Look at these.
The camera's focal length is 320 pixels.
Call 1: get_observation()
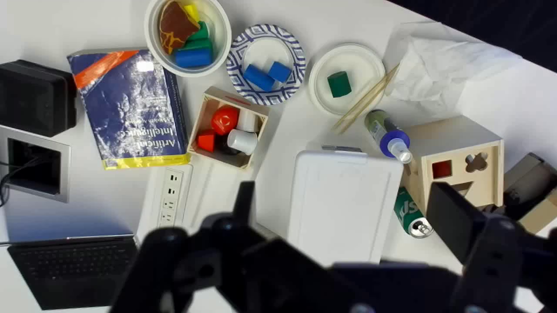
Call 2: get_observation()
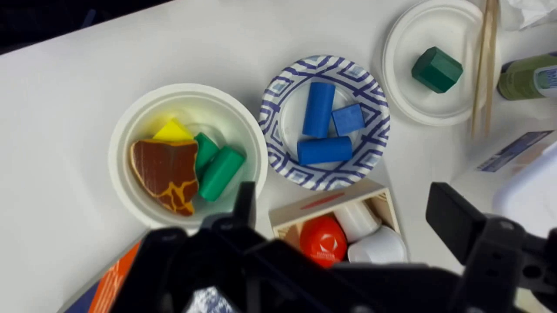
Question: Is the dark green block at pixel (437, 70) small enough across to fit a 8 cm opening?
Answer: Yes.

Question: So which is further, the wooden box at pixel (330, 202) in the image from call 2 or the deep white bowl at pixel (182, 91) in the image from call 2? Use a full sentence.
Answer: Ranking the wooden box at pixel (330, 202) in the image from call 2 and the deep white bowl at pixel (182, 91) in the image from call 2 by depth, the farther comes out as the wooden box.

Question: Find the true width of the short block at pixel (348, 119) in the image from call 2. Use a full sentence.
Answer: The estimated width of the short block at pixel (348, 119) in the image from call 2 is 3.6 cm.

